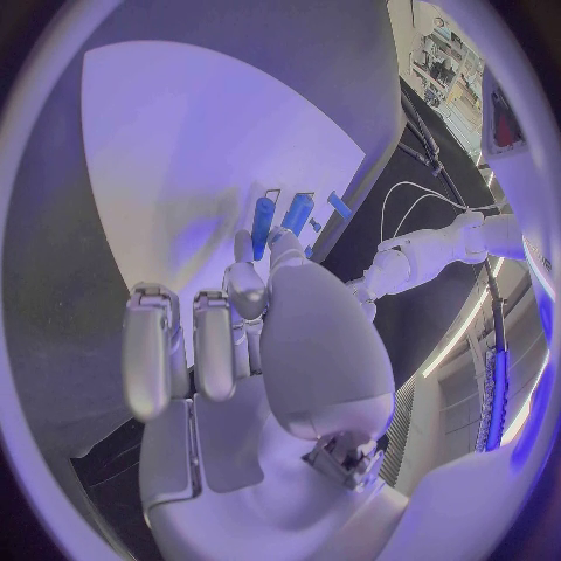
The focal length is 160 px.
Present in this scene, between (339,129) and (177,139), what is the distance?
0.179 m

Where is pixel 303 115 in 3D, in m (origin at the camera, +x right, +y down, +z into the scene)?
(0.023, -0.110, 0.104)

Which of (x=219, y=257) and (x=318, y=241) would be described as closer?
(x=219, y=257)

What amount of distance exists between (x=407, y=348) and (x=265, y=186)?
1.248 meters

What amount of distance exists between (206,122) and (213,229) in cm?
6.8

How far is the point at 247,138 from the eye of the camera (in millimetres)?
89

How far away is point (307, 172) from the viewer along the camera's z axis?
165 millimetres

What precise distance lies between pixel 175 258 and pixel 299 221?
121mm

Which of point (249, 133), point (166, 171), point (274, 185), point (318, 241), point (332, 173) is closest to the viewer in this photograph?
point (166, 171)

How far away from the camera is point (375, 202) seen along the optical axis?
2.028 ft

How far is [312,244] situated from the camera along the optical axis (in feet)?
1.273

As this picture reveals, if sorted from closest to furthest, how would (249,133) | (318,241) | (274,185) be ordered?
(249,133) < (274,185) < (318,241)

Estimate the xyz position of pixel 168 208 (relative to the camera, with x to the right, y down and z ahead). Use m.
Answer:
(-0.064, -0.035, 0.080)

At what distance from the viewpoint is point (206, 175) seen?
86 mm

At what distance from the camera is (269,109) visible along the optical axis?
0.272 feet

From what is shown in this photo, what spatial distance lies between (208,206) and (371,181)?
0.613 m

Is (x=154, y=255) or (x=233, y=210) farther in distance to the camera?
(x=233, y=210)

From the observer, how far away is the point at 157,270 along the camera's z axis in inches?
3.88

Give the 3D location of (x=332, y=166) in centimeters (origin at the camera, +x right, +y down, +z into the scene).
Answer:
(8.2, -13.0, 19.6)

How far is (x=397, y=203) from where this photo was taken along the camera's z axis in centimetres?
55.0

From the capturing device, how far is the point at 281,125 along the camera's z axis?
0.324 feet

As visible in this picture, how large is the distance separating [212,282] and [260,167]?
0.343 ft
